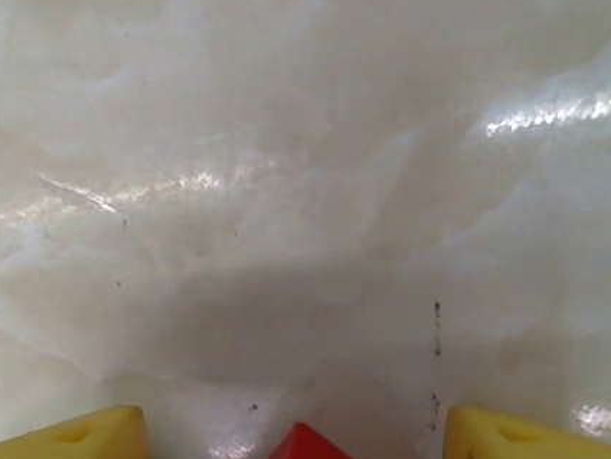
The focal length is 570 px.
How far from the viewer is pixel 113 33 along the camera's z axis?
0.093m

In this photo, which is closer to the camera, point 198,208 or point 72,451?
point 72,451

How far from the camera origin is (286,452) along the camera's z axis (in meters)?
0.094

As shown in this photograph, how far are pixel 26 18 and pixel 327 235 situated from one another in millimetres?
64

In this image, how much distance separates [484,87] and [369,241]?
0.099 ft

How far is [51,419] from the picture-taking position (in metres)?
0.111

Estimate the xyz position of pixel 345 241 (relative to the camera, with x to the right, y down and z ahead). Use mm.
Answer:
(7, 2, 95)

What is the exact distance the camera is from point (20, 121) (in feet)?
0.324

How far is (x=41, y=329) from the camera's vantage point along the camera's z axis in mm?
107

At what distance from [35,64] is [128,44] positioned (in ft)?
0.058

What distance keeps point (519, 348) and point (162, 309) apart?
0.062 meters

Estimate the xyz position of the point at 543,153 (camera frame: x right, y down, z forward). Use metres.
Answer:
(0.037, -0.012, 0.088)

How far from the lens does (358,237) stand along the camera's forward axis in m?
0.095

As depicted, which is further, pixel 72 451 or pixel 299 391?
pixel 299 391

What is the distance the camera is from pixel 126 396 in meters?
0.107

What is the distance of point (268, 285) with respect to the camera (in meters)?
0.099

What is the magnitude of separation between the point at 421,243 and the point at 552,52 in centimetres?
3.5

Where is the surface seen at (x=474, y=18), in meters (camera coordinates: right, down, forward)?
(0.025, -0.032, 0.085)

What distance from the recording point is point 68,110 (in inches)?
3.82

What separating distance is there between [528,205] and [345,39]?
39mm
